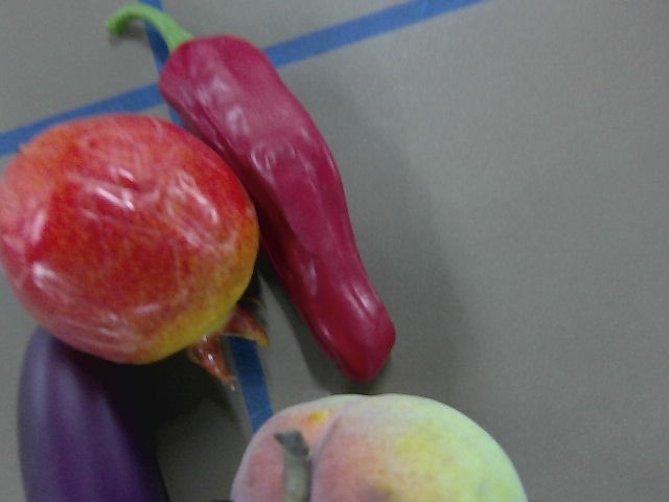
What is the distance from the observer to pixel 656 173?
0.193 m

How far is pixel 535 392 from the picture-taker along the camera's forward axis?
0.188m

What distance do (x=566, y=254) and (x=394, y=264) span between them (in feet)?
0.223

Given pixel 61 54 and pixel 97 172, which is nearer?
pixel 97 172

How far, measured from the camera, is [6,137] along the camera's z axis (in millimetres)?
209

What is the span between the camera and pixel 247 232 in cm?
15.8

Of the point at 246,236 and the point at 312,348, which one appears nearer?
the point at 246,236

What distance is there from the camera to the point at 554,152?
0.196 meters

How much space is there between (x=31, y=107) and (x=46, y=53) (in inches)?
0.97

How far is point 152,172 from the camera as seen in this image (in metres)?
0.140

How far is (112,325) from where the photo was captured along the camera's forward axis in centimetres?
13.9

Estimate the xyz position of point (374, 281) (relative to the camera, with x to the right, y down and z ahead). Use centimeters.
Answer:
(1.6, 1.3, 19.5)

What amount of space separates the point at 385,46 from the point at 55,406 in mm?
186

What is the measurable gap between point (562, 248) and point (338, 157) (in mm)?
98

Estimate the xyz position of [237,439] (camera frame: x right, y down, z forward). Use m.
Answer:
(-0.038, 0.076, 0.191)

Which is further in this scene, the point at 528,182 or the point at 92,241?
the point at 528,182

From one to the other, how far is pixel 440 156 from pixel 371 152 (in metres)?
0.028

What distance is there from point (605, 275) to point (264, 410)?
14.5 centimetres

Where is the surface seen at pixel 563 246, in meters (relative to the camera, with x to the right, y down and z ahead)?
(0.091, -0.001, 0.192)

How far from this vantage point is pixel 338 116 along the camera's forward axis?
0.202 m

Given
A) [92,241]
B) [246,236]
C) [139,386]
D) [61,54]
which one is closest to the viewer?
[92,241]

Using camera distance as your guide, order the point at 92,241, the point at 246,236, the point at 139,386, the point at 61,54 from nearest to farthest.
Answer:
the point at 92,241 < the point at 246,236 < the point at 139,386 < the point at 61,54

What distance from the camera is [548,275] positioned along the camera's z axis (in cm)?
19.2
